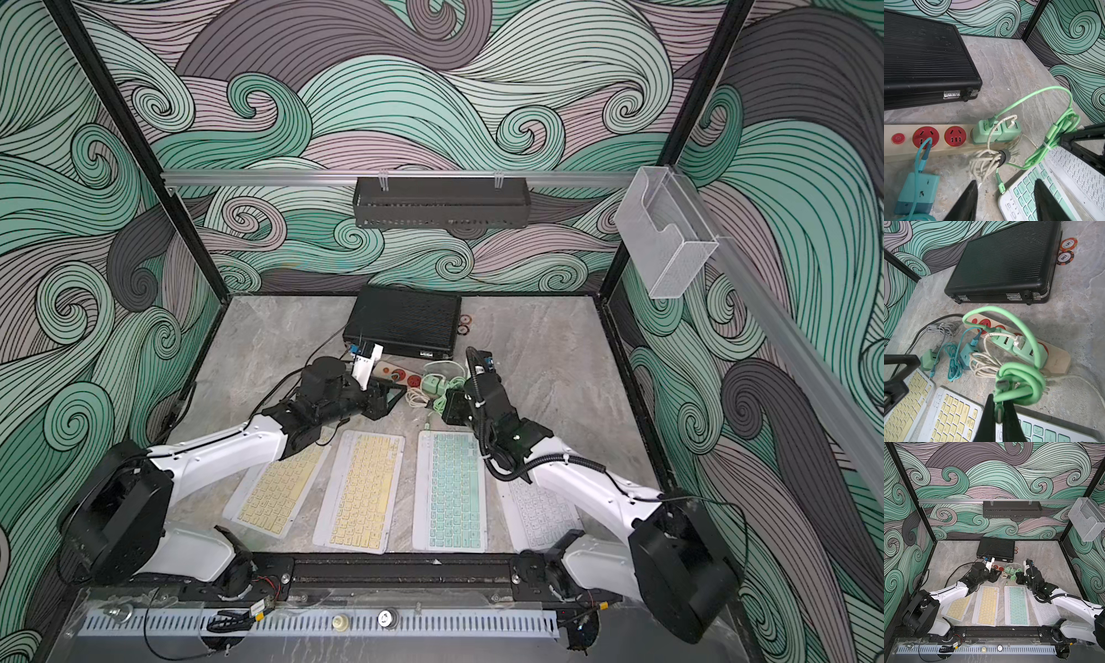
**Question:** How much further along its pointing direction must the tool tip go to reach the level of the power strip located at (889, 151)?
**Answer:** 0.071 metres.

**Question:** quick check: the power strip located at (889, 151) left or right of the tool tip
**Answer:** Left.

